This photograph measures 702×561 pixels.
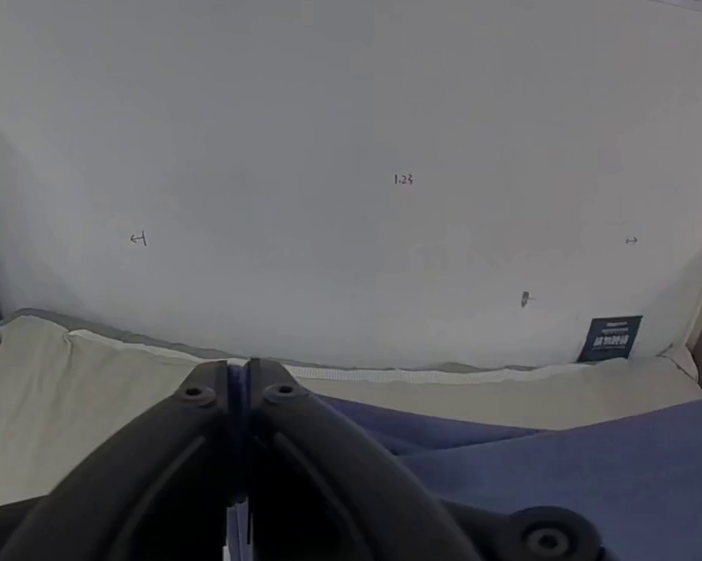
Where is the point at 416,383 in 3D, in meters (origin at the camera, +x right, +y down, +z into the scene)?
(0.160, 0.245, 1.032)

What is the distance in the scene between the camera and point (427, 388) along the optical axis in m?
1.017

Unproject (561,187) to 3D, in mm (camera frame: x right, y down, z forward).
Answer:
(484, -178, 917)

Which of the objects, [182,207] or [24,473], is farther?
[182,207]

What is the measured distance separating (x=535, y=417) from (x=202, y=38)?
110.4 centimetres

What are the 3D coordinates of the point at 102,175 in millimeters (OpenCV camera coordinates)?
(-607, -243, 924)

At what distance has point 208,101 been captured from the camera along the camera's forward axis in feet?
2.732

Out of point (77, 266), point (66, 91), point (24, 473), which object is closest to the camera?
point (24, 473)

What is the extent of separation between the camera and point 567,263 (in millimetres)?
1007

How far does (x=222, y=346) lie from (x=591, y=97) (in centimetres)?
108.9

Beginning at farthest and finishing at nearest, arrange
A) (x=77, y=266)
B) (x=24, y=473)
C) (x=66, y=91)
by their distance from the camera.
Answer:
(x=77, y=266) > (x=66, y=91) > (x=24, y=473)

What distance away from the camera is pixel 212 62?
789mm

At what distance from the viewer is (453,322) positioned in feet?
3.563

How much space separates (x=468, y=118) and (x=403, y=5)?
0.263m

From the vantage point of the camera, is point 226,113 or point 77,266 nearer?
point 226,113

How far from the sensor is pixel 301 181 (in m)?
0.919

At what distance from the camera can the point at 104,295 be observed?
1.104 m

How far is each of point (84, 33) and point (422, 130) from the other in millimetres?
804

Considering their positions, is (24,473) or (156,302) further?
(156,302)

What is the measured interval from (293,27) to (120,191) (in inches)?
22.97

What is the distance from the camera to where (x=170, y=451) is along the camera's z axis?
73 mm

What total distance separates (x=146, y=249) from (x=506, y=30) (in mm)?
983

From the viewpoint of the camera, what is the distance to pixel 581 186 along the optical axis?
0.915 m
